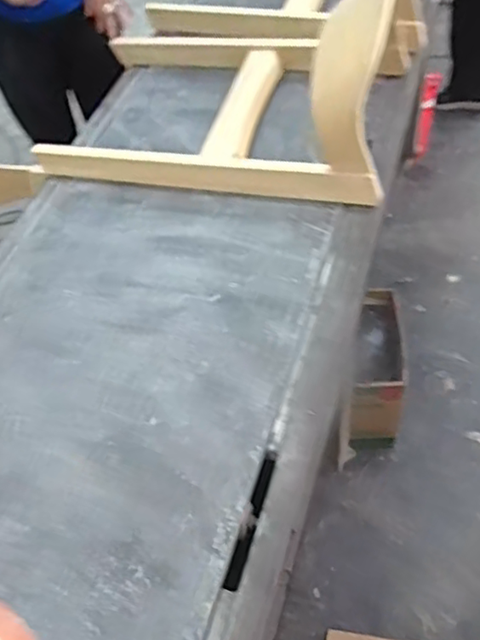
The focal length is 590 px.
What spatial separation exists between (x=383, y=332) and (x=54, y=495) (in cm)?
101.8

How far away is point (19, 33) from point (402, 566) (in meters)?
1.706

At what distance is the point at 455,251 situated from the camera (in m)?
2.091

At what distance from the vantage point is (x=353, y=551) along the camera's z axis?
4.665 feet

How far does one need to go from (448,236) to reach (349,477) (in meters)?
1.016

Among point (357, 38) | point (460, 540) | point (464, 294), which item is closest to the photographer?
point (357, 38)

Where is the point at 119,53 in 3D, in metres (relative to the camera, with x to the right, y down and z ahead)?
(-0.290, -0.638, 1.665)

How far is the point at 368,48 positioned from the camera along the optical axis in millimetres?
1121

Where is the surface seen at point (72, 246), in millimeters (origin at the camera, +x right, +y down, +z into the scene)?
(-315, -128, 1207)

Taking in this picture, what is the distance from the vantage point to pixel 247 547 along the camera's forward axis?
0.772 metres

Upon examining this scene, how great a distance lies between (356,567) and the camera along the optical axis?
1392 millimetres

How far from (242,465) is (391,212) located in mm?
1573

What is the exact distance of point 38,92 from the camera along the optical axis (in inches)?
74.67

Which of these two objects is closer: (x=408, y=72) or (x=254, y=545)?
(x=254, y=545)

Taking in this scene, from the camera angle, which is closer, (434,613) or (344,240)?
(344,240)

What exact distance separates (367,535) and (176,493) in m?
0.831

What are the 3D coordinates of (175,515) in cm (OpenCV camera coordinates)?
(-9.1, 27.4, 79.9)

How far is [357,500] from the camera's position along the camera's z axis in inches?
60.13

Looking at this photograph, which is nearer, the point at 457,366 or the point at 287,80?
the point at 287,80

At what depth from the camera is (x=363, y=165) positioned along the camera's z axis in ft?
3.879

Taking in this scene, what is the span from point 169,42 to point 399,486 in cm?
126.4

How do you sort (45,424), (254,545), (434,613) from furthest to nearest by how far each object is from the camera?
(434,613) → (45,424) → (254,545)

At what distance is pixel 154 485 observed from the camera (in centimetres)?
83.5
